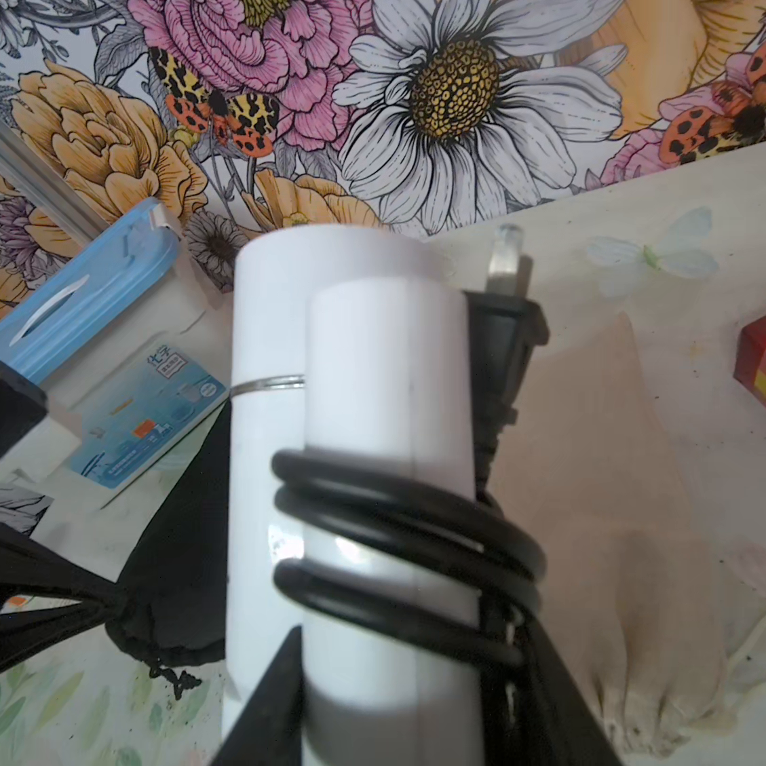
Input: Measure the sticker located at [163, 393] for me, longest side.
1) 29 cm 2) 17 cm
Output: 2
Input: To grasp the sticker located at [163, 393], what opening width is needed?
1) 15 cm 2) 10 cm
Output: 2
